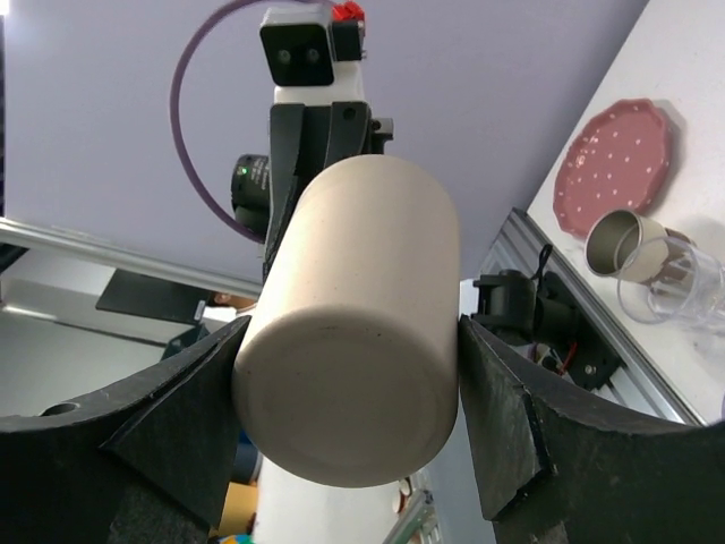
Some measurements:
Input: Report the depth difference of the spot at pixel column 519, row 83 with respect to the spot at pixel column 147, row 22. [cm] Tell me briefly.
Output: Roughly 9.6 centimeters.
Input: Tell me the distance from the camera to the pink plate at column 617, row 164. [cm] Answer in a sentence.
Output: It's 60.4 centimeters away.
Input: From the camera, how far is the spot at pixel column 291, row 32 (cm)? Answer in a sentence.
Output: The camera is 26.0 centimeters from the spot at pixel column 291, row 32.
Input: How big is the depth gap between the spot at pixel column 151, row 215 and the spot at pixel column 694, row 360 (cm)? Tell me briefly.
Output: 34.0 centimeters more distance.
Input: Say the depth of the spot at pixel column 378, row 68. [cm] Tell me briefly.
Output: Estimated at 70.0 centimeters.
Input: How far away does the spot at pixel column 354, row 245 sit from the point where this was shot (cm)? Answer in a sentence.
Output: It's roughly 12.4 centimeters from the lens.
